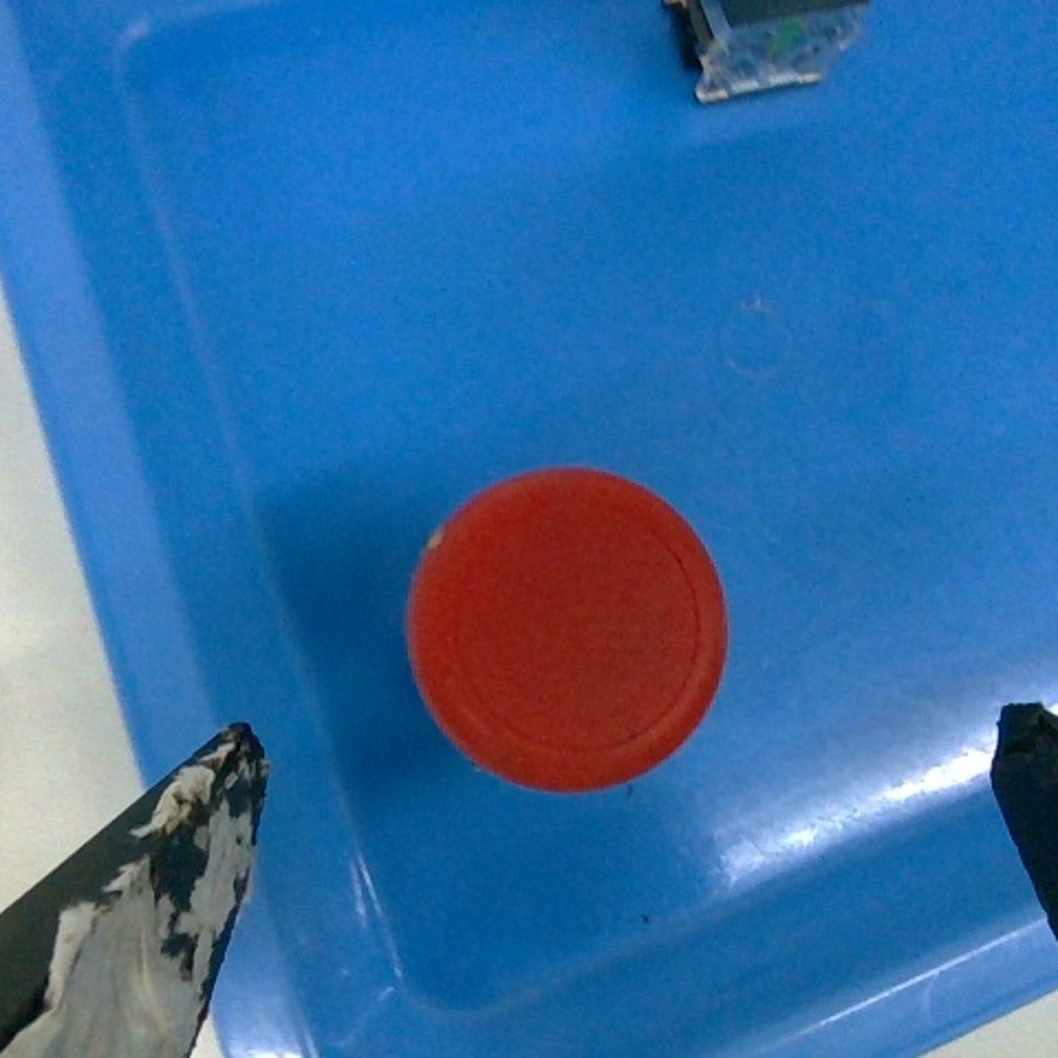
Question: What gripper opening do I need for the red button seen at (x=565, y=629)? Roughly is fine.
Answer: 38 mm

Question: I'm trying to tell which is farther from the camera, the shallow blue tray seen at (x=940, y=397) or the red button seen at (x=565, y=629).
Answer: The shallow blue tray

